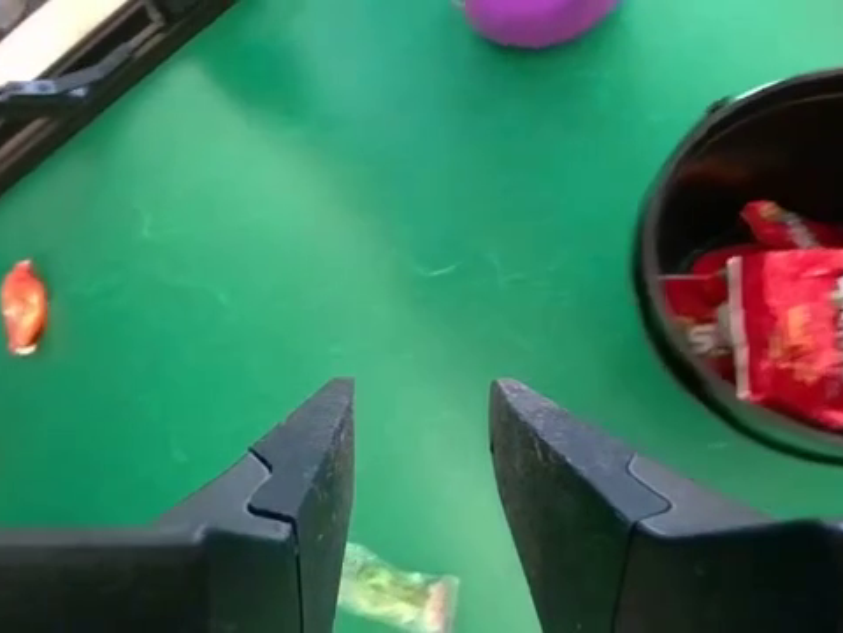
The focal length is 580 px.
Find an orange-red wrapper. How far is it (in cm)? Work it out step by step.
Position in the image: (23, 305)
Opposite edges: (23, 261), (23, 354)
Size in the image = 354 − 261 = 93 px
Physical size ≈ 8.1 cm
Distance from the camera = focal length × physical size / size in the image = 580 × 8.1 / 93 = 50.5 cm
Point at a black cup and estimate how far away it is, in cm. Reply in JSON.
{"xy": [824, 143], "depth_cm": 25.0}
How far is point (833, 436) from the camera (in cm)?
19.1
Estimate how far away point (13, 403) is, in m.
0.477
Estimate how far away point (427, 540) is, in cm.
33.8
